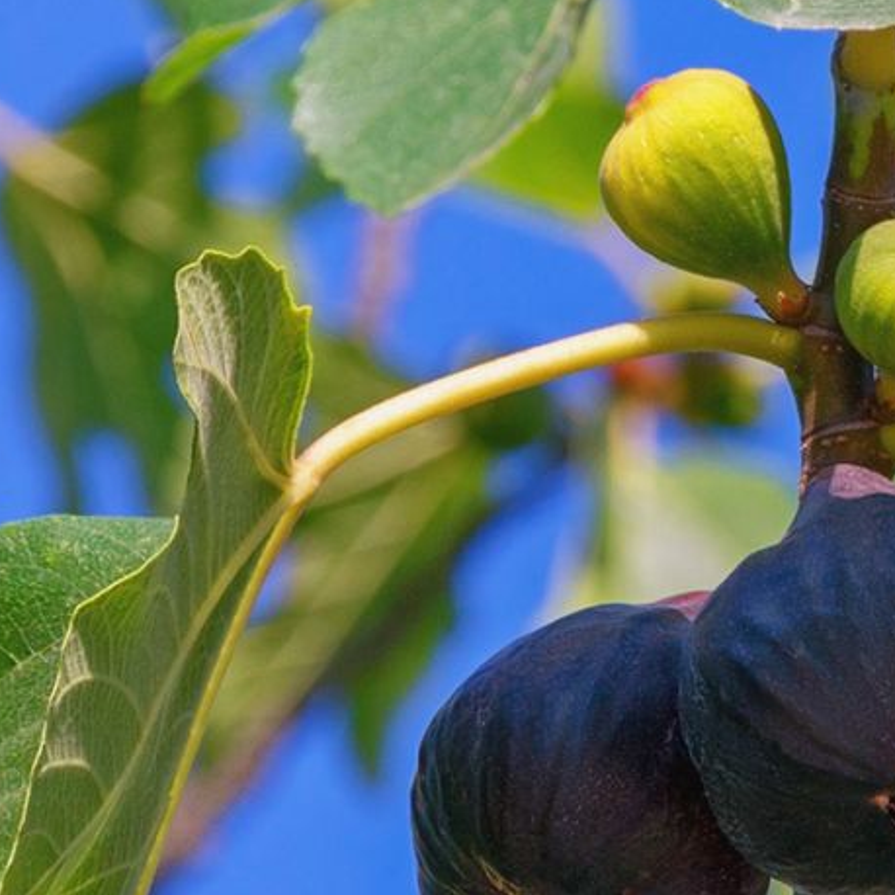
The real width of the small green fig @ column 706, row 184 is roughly 0.021 metres.
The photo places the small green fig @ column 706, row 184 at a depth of 0.489 metres.
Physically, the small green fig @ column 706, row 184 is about 0.031 metres in length.
